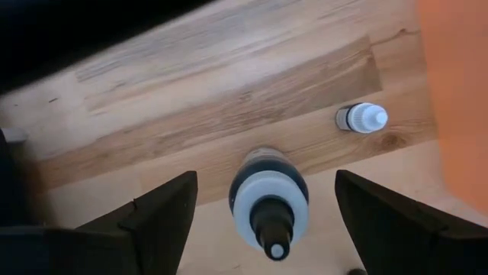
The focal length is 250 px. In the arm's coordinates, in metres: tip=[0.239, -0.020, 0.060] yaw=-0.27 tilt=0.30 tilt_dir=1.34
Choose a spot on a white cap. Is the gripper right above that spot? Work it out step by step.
White cap: pixel (368, 114)
Where the gripper would land: (268, 183)
Offset right in the picture ≈ 0.057 m
Offset up in the picture ≈ 0.031 m
Picture right, in the arm's axes = (cos(yaw), sin(yaw)) = (cos(-0.27), sin(-0.27)) = (0.964, -0.267)
Picture up, in the arm's axes = (-sin(yaw), cos(yaw)) = (0.267, 0.964)
Move = offset right × picture right + offset up × picture up = 0.057 × (0.964, -0.267) + 0.031 × (0.267, 0.964) = (0.063, 0.015) m
New position = tip + move = (0.239, -0.020) + (0.063, 0.015) = (0.302, -0.005) m
Length of the move = √(0.063² + 0.015²) = 0.065 m
Lined up (within 0.02 m)? 0.065 ≥ 0.02, so no
